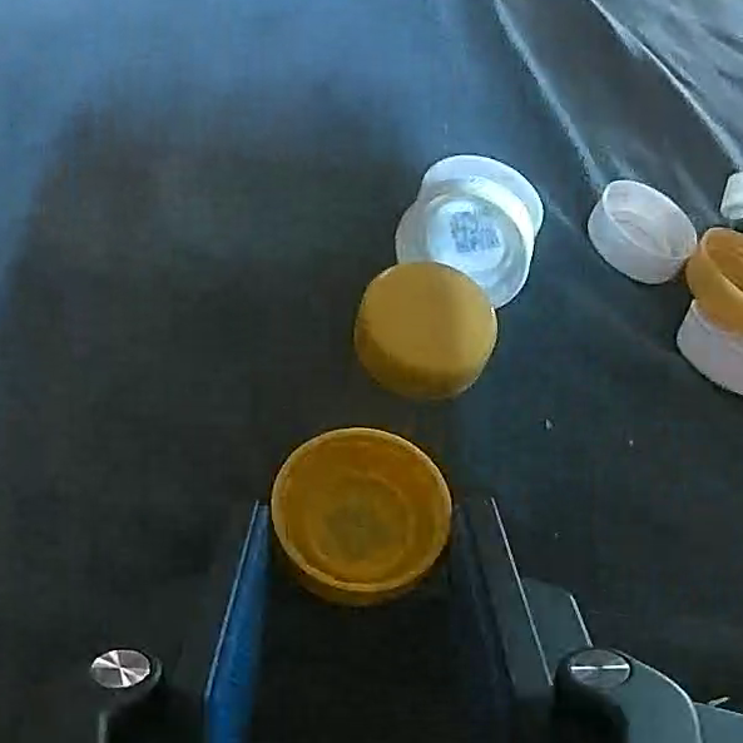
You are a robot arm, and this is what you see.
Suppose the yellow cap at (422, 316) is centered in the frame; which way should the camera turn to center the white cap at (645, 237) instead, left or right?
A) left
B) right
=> B) right
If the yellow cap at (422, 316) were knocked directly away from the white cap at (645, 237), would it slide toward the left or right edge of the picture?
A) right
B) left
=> B) left
